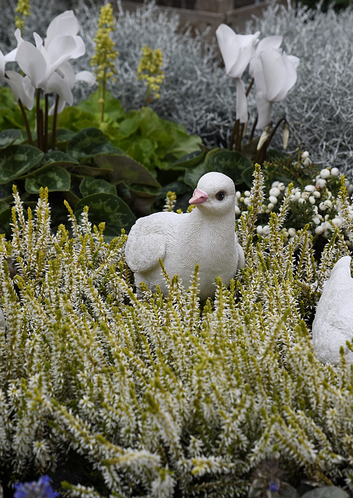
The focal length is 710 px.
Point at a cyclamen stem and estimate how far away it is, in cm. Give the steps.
Pixel: (237, 126)
Endpoints: (232, 150), (253, 77)
Apparent size = sqrt((253 - 232)^2 + (150 - 77)^2) = 76 px
Actual size ≈ 10.5 cm
Depth = focal length * actual size / apparent size = 710 * 10.5 / 76 = 98.1 cm
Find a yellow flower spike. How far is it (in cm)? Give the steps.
Pixel: (105, 52)
Endpoints: (101, 120), (107, 3)
Apparent size = sqrt((107 - 101)^2 + (120 - 3)^2) = 117 px
Actual size ≈ 16.4 cm
Depth = focal length * actual size / apparent size = 710 * 16.4 / 117 = 99.5 cm
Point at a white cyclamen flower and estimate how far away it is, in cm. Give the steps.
Pixel: (54, 58)
Endpoints: (52, 113), (54, 17)
Apparent size = sqrt((54 - 52)^2 + (113 - 17)^2) = 96 px
Actual size ≈ 11.9 cm
Depth = focal length * actual size / apparent size = 710 * 11.9 / 96 = 88.0 cm
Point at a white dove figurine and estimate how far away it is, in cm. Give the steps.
Pixel: (190, 240)
Endpoints: (135, 278), (235, 207)
Apparent size = sqrt((235 - 135)^2 + (278 - 207)^2) = 123 px
Actual size ≈ 12.7 cm
Depth = focal length * actual size / apparent size = 710 * 12.7 / 123 = 73.3 cm
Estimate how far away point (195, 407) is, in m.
0.64
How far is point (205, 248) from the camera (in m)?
0.73
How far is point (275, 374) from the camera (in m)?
0.65
